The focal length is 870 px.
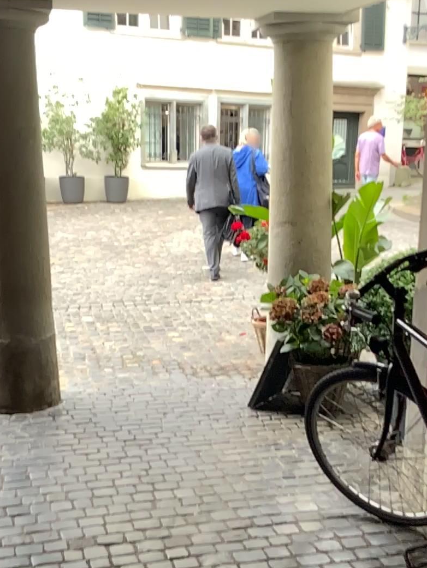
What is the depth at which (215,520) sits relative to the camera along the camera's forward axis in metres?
3.38

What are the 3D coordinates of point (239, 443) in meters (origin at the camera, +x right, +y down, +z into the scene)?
(0.13, 0.80, 4.32)

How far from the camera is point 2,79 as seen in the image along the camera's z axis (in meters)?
4.61

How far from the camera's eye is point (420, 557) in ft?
9.77

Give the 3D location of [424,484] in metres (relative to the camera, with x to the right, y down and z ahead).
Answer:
(0.86, 0.82, 3.49)

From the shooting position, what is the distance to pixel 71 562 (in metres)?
3.03

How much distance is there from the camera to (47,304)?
4.95m

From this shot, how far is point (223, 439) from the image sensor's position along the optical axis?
14.4 ft

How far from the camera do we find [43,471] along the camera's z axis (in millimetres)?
3923

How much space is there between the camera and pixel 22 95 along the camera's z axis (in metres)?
4.65

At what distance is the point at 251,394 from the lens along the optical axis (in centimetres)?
487

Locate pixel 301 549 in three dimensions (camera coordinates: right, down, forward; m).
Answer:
(0.32, 0.98, 3.12)
